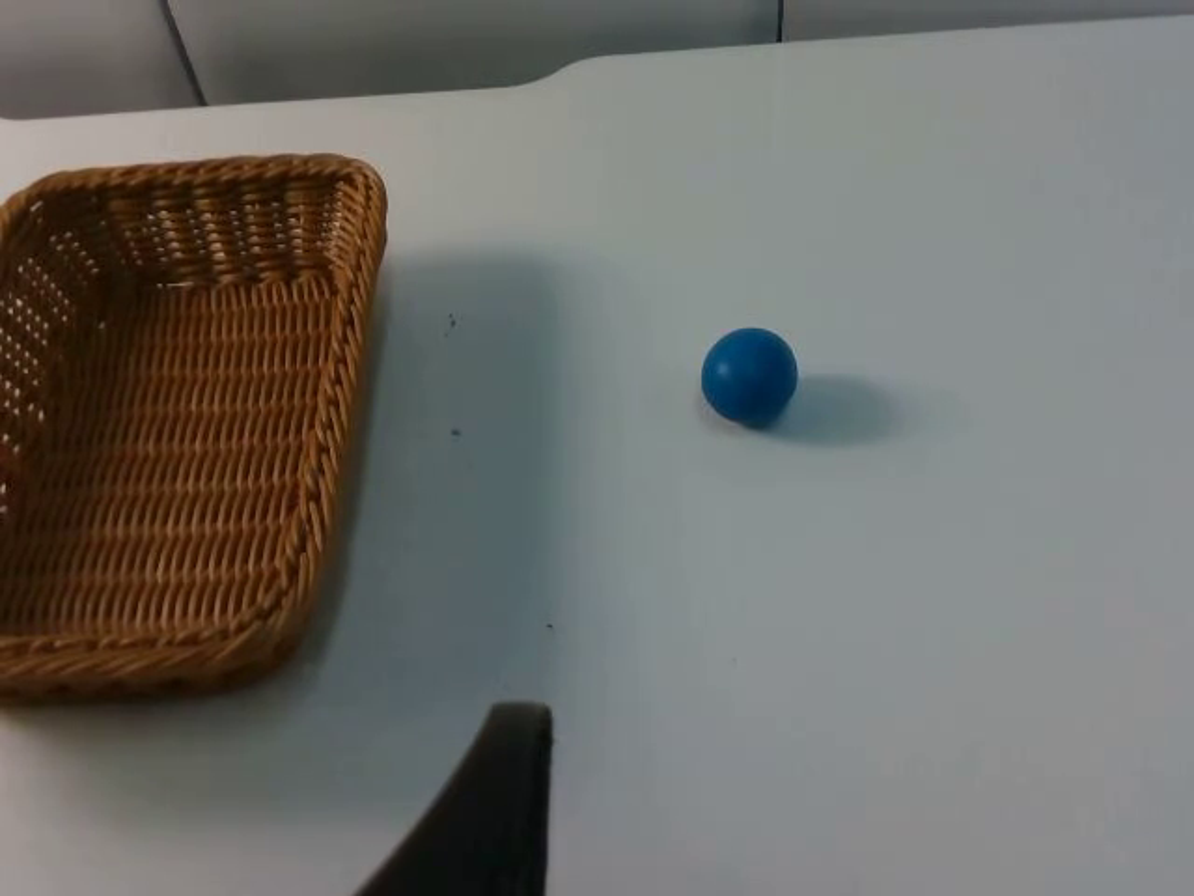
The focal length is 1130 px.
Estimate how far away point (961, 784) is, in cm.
39.3
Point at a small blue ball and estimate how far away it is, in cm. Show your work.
Location: (750, 374)
Endpoints: (704, 357), (794, 393)
Apparent span = sqrt((794 - 704)^2 + (393 - 357)^2) = 97 px
True span ≈ 4.2 cm
Depth = focal length * true span / apparent span = 1130 * 4.2 / 97 = 48.9 cm
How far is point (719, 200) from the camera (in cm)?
60.6
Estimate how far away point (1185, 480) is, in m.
0.465
